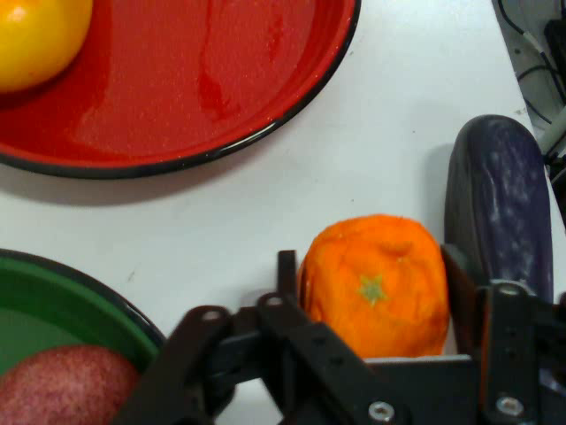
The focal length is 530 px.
In this picture, how far from the camera is the red plate at (222,80)? In inches, please.
The depth is 11.2in.
Would you say point (224,150) sits under 20in away from the camera? Yes or no?
Yes
I need to know which of the green plate at (53,287) and point (344,178) is farther from the camera.
I'd go with point (344,178).
